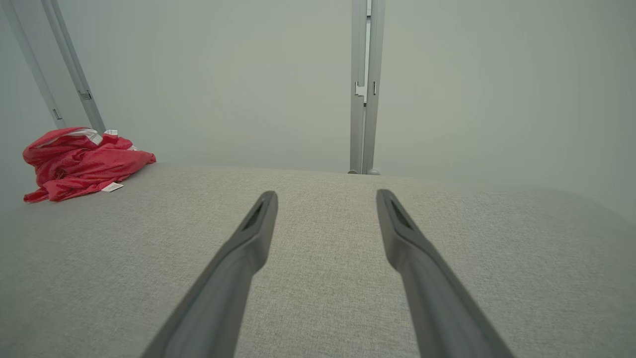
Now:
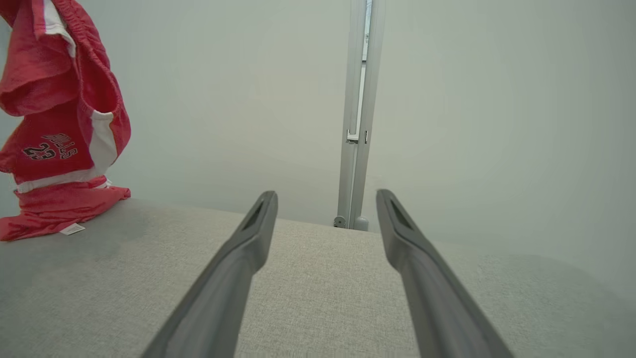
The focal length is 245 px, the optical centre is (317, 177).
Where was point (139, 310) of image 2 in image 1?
[187, 238]
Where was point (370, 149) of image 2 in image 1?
[379, 100]
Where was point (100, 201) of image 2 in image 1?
[131, 160]
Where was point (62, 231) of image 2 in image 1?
[104, 189]
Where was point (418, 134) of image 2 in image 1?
[426, 80]
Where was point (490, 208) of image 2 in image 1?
[499, 151]
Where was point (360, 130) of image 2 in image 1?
[368, 81]
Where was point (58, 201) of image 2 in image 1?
[95, 162]
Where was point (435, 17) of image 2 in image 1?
out of view
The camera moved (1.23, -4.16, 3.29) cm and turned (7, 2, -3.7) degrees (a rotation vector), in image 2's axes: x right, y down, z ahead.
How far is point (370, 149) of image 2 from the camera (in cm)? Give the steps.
Same point in image 1: (379, 100)
Lens distortion: small
Without the rotation = (379, 100) rotated by (-7, -2, 3.7) degrees = (372, 136)
Shift in y = 136 − 149 = -13 px
Pixels from centre = 136 − 177 = -41 px
Depth = (focal length × move down − pixels from centre × move ahead) ÷ shift = (245 × (-4.16) − (-41) × 3.29) ÷ (-13) = (-1019.2 − (-134.89)) ÷ (-13) = -884.31 ÷ (-13) = 68.0 cm
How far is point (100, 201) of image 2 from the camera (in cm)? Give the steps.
Same point in image 1: (131, 160)
Lens distortion: too large to triangulate
Depth ≈ 44.6 cm
